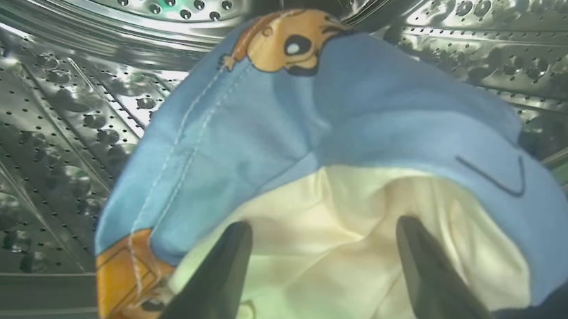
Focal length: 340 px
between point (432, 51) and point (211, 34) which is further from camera point (211, 34)
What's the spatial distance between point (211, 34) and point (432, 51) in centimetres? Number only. 20.2
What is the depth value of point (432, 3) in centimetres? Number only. 30.3
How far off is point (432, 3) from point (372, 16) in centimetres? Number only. 5.6
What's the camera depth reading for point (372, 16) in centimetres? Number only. 33.1
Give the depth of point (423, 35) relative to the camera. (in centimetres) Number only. 30.2
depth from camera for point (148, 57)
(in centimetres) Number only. 33.0
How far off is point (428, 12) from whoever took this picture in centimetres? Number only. 30.3
